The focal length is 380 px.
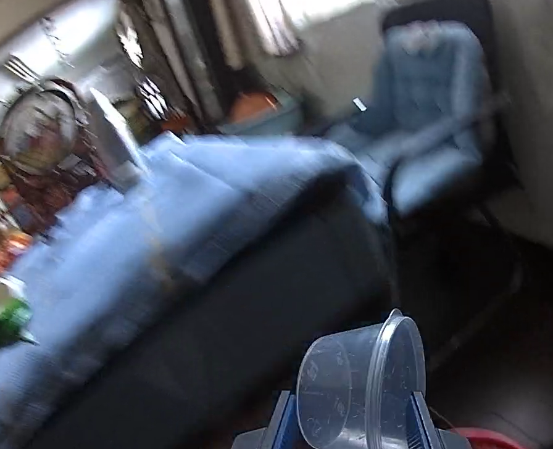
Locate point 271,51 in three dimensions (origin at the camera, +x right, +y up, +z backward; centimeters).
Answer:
(-5.0, 69.6, -141.5)

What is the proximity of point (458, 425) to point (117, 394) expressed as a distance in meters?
0.818

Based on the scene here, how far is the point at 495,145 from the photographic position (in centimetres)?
76.0

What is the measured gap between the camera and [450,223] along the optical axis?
0.773 metres

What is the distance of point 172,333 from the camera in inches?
8.66

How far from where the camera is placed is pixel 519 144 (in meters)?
0.846

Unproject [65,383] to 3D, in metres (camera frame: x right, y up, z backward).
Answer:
(-0.133, -0.085, -0.191)

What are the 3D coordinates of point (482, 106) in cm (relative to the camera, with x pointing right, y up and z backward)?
(42.1, 27.8, -71.1)

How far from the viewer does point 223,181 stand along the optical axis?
29.2 centimetres

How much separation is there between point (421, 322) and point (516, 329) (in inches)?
11.52

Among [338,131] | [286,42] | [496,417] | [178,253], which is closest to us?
[178,253]

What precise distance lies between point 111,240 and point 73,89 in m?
0.614

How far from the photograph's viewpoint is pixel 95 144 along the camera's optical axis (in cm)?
60.6

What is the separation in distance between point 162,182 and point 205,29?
163.6 centimetres

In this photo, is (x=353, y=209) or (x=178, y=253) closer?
(x=178, y=253)

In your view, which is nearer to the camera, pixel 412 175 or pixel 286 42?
pixel 412 175

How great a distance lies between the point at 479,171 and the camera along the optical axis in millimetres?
756

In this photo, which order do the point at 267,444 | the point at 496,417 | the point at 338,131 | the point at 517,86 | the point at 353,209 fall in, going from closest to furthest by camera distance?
the point at 267,444 < the point at 353,209 < the point at 496,417 < the point at 517,86 < the point at 338,131

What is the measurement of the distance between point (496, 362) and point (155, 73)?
10.165ft

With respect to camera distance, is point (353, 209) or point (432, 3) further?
point (432, 3)

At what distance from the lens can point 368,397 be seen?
3.78 inches

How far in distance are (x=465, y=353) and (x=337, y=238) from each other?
2.739 ft

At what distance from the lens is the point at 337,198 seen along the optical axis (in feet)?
0.861
